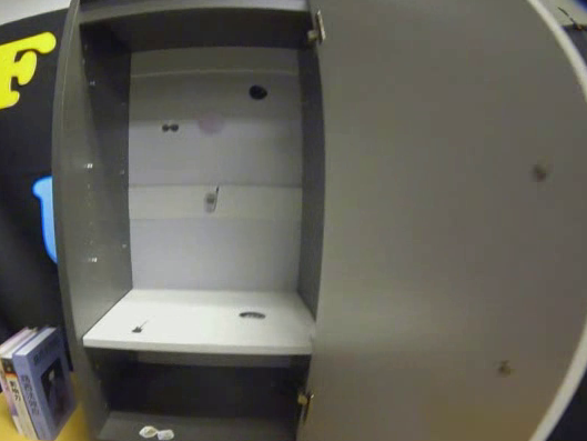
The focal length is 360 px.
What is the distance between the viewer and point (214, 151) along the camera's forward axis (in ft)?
2.25

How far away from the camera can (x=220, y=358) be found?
0.70 metres

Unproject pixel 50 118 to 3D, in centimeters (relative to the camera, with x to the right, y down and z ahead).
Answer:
(-60.0, -35.5, 77.8)

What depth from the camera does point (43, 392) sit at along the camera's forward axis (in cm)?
47.7

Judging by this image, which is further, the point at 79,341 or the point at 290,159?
the point at 290,159

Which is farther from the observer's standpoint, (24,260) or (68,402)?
(24,260)

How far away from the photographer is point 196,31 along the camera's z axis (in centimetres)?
56.3

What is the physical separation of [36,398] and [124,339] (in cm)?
29.4

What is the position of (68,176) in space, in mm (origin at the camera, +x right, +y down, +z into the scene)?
(-277, -80, 400)

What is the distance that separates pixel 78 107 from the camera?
42.1 cm

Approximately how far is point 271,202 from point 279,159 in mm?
99

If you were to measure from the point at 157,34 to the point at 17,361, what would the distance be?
720 millimetres

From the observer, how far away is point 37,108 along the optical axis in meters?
0.77

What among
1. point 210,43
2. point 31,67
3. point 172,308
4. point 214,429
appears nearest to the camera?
point 214,429

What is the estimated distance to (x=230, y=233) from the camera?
0.70 metres

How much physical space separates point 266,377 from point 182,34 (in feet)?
2.54

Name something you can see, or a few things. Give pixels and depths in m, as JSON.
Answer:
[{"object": "grey shoe cabinet", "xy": [93, 211], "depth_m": 0.481}, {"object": "pale shelf", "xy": [205, 324], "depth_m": 0.495}]

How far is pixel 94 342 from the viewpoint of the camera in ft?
1.30
